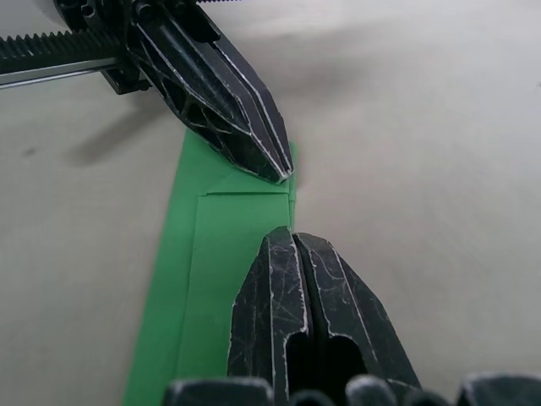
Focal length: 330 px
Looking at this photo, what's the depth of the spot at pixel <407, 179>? Approx. 118 millimeters.
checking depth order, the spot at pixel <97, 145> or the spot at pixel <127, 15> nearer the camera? The spot at pixel <127, 15>.
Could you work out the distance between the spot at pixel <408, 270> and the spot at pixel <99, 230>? Approx. 99 millimeters.
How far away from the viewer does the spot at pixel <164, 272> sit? Approx. 97 millimeters.
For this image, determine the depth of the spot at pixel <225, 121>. Approx. 110 millimeters.
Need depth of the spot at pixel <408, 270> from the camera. Approx. 99 millimeters.
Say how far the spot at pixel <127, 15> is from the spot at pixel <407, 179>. Approx. 110 millimeters.
